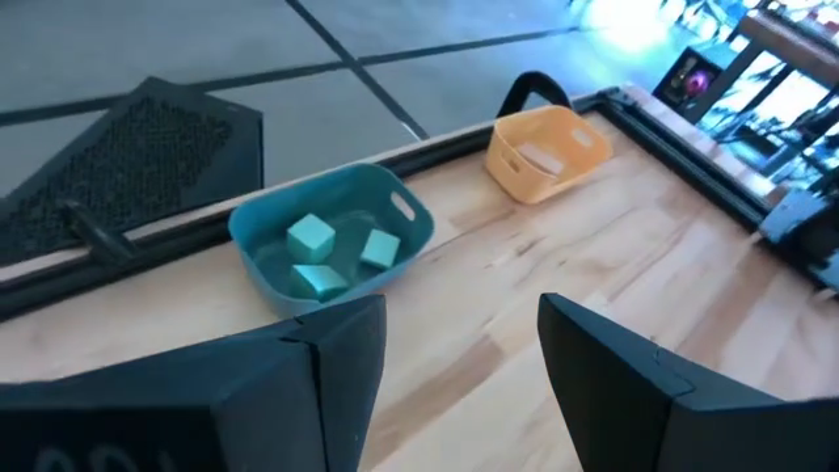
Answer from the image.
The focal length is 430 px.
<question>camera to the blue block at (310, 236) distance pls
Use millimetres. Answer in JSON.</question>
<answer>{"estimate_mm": 365}</answer>
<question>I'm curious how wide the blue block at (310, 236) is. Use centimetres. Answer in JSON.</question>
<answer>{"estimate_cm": 4.0}</answer>
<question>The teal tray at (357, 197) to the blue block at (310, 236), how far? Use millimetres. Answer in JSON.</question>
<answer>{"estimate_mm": 73}</answer>
